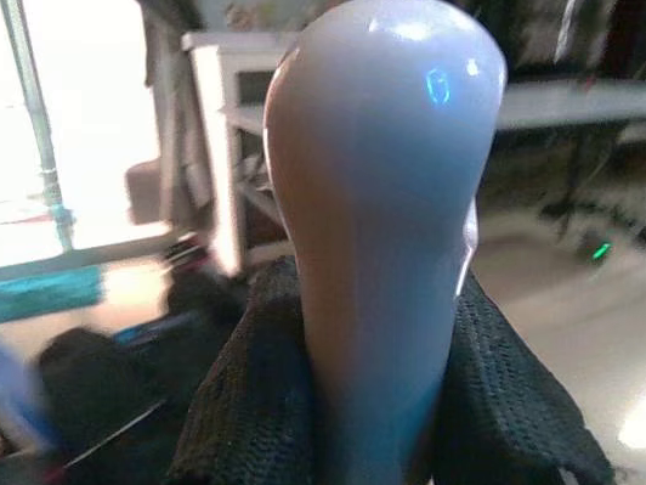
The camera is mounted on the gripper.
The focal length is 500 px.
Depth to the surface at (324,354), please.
About 2.5 in

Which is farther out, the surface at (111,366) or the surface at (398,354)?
The surface at (111,366)

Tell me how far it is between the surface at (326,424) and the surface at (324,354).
About 0.5 in

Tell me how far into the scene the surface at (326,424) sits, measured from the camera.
About 2.7 in

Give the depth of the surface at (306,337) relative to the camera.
About 2.6 in

